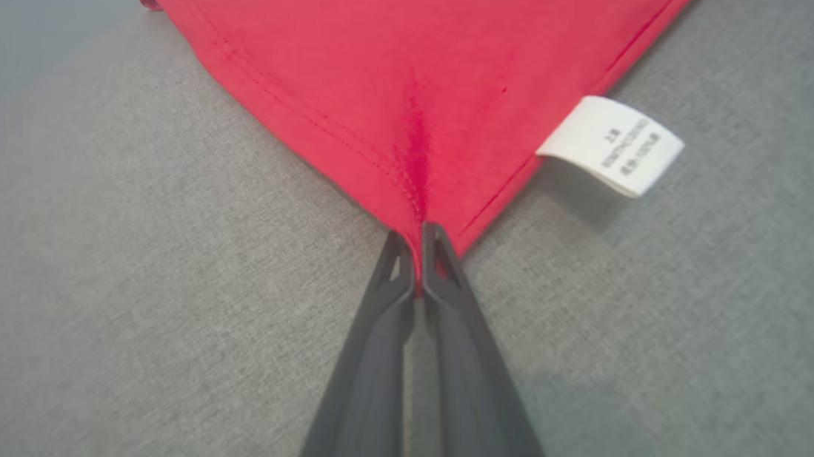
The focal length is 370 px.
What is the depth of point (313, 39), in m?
0.169
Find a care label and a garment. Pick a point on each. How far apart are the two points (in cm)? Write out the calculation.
Care label: pixel (611, 145), depth: about 9.8 cm
Garment: pixel (395, 36), depth: about 15.8 cm
Gap across the image: about 8.2 cm
Depth gap = 15.8 - 9.8 = 6.0 cm
Distance = sqrt(gap across the image^2 + depth gap^2) = sqrt(8.2^2 + 6.0^2) = 10.2 cm
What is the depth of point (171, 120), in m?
0.176
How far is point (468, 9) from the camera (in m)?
0.157
